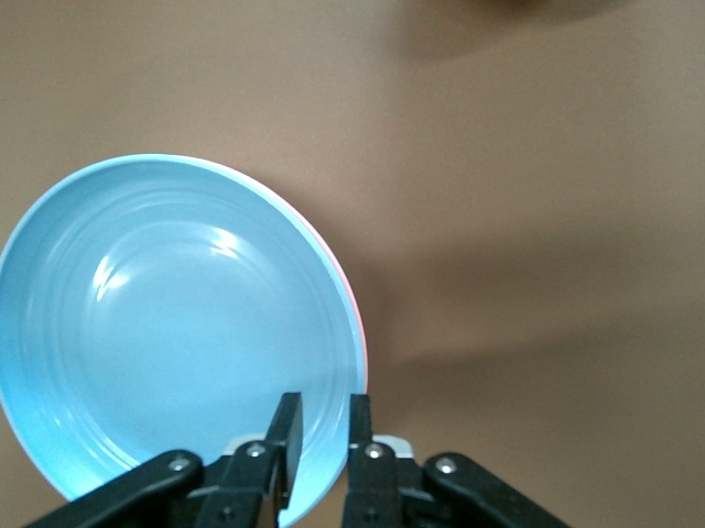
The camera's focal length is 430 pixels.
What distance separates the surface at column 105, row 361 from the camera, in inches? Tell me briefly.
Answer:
About 9.6 inches from the camera.
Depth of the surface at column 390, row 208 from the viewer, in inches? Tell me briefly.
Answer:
Estimated at 8.9 inches.
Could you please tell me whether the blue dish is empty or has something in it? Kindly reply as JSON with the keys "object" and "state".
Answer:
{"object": "blue dish", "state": "empty"}
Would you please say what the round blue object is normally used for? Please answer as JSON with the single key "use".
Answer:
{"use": "serving or holding food"}
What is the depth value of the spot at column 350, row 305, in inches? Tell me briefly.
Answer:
7.7 inches or so.
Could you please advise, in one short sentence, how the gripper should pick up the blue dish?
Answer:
Please grasp it gently by the rim and keep it level as you lift.
